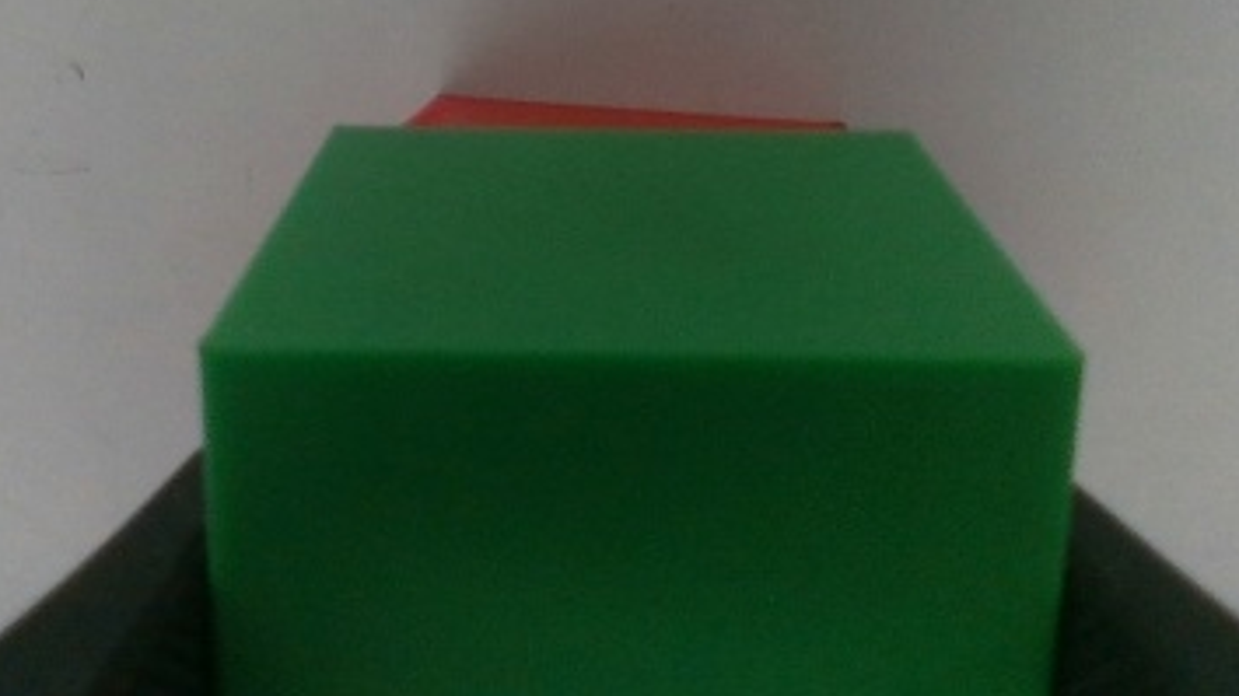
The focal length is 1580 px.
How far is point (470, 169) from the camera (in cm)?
13.9
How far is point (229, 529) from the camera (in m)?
0.098
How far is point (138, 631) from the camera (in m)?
0.089
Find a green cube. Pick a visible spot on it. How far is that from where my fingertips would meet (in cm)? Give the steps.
Where the fingertips would meet: at (603, 588), depth: about 11.9 cm
Green cube: at (631, 470), depth: about 9.7 cm
Forward = object depth - fingertip depth = 9.7 - 11.9 = -2.2 cm
Right of the fingertips: about 0.0 cm
Down from the fingertips: about -1.3 cm
Straight-line distance = sqrt(forward^2 + right^2 + down^2) = sqrt((-2.2)^2 + 0.0^2 + (-1.3)^2) = 2.6 cm
